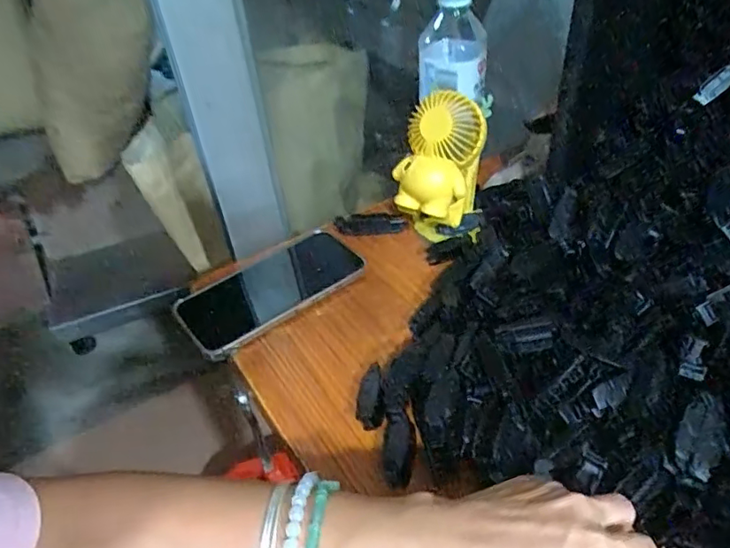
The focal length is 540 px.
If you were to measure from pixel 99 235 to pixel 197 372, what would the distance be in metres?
0.656

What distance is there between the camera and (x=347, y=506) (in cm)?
28.1

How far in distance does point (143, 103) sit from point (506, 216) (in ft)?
4.910

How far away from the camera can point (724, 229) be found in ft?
1.357

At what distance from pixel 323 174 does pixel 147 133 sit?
32.4 cm

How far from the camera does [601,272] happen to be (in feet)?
1.274

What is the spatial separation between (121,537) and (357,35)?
2.120 feet

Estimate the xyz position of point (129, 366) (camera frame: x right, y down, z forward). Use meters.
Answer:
(-0.529, 0.210, 1.239)

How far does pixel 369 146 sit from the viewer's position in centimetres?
92.6

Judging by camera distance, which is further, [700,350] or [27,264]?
[27,264]

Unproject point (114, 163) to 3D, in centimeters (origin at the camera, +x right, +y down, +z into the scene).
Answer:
(-81.3, -35.9, 180.8)

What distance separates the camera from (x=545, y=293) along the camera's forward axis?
15.46 inches

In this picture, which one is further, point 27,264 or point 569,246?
point 27,264

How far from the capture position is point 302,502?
27.8 cm

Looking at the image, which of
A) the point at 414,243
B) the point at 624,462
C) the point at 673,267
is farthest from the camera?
the point at 414,243

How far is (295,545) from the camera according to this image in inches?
10.51

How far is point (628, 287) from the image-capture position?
1.241ft

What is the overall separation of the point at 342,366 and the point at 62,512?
21.1 cm

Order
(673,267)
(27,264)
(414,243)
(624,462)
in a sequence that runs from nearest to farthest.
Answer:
1. (624,462)
2. (673,267)
3. (414,243)
4. (27,264)

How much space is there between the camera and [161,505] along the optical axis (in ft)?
0.934

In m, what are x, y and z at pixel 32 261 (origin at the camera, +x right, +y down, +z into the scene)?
(-0.985, -0.036, 1.651)

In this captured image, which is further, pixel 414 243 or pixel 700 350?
pixel 414 243

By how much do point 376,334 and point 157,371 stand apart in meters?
0.910
